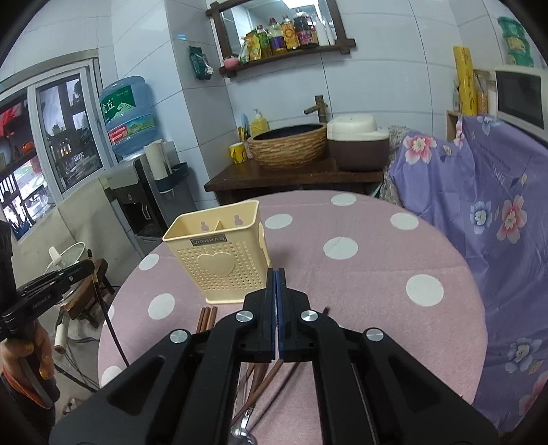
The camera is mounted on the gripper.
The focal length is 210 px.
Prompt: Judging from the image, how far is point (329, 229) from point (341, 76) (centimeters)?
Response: 90.9cm

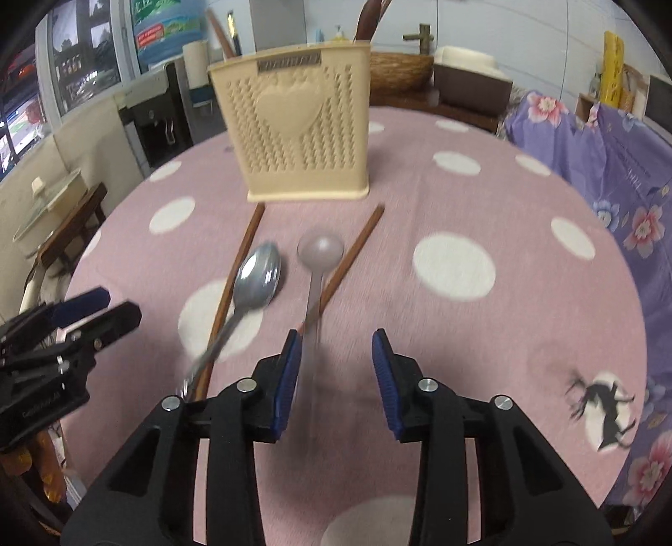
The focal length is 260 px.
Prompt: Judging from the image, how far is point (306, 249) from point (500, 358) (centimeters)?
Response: 16.5cm

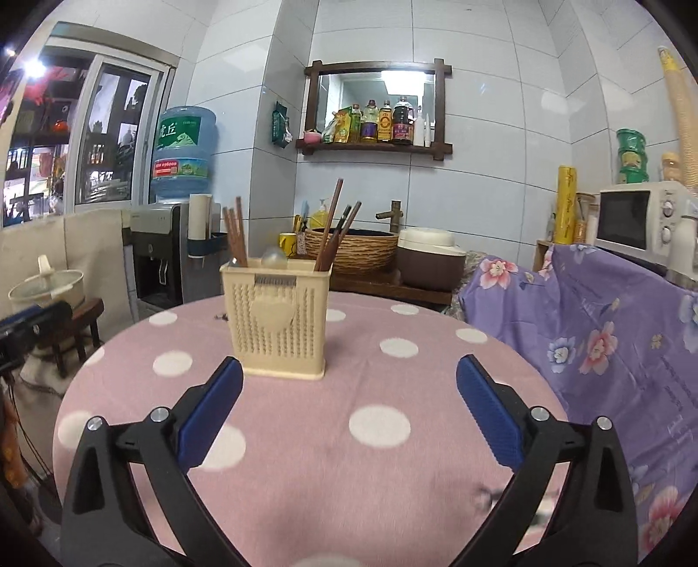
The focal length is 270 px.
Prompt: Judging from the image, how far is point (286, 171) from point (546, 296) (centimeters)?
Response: 125.4cm

